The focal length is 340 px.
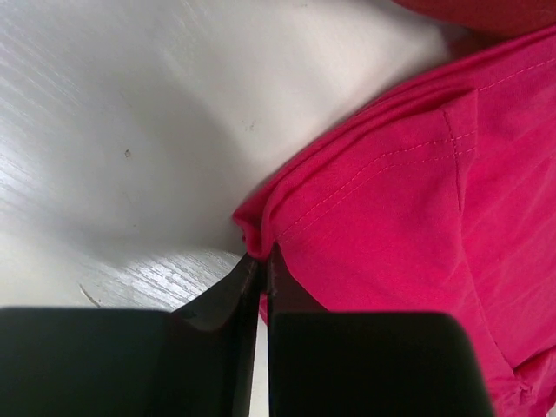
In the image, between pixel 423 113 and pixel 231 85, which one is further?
pixel 423 113

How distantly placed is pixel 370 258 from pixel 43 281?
14.4 cm

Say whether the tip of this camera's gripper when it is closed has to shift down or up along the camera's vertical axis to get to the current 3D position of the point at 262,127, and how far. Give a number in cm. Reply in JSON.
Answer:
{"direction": "up", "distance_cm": 4.8}

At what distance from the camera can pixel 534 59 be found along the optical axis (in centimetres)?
15.8

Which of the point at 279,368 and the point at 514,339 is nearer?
the point at 279,368

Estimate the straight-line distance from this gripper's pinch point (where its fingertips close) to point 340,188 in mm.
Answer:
44

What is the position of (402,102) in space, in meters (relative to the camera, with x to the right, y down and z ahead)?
(0.054, -0.047, 0.147)

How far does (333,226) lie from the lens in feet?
0.53

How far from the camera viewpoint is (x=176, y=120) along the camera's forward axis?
11.4cm

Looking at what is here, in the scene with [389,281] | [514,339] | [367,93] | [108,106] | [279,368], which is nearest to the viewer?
[279,368]

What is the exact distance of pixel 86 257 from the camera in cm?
12.2

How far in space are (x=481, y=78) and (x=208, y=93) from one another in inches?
4.84

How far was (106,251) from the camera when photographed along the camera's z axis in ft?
0.41

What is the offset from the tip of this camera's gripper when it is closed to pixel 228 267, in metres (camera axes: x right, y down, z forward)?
(-0.016, 0.008, 0.002)

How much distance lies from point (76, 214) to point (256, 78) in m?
0.08

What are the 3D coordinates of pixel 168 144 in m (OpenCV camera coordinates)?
(-0.037, -0.023, 0.117)

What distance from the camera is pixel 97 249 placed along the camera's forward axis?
0.12 meters

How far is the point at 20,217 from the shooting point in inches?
4.23

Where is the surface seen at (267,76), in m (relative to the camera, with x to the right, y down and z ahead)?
(-0.004, -0.048, 0.121)

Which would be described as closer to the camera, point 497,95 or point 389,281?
point 497,95

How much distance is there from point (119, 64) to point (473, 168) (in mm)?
171

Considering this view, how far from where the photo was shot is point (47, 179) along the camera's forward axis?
0.11 m

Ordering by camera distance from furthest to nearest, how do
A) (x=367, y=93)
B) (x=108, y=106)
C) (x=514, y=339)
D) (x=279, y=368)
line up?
(x=514, y=339), (x=367, y=93), (x=108, y=106), (x=279, y=368)

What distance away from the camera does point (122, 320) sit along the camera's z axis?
0.03 meters

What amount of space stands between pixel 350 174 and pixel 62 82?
0.11 meters

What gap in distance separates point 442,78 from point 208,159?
0.350 feet

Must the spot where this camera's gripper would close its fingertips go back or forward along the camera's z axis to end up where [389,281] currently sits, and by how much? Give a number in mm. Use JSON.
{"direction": "forward", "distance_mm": 40}
